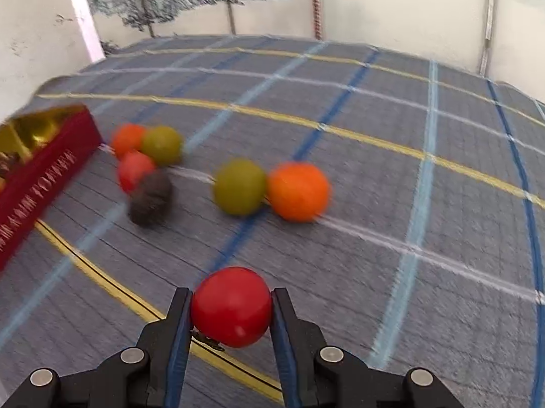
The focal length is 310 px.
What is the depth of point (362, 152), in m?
0.238
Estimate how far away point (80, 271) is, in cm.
19.5
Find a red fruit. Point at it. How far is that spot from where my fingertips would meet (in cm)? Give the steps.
Where the fingertips would meet: pixel (232, 303), depth: about 12.9 cm
Red fruit: pixel (231, 305), depth: about 10.5 cm
Ahead = object depth - fingertip depth = 10.5 - 12.9 = -2.4 cm
Right of the fingertips: about -0.1 cm
Down from the fingertips: about -0.6 cm
Straight-line distance = sqrt(ahead^2 + right^2 + down^2) = sqrt((-2.4)^2 + (-0.1)^2 + (-0.6)^2) = 2.5 cm
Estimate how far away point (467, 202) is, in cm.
18.2
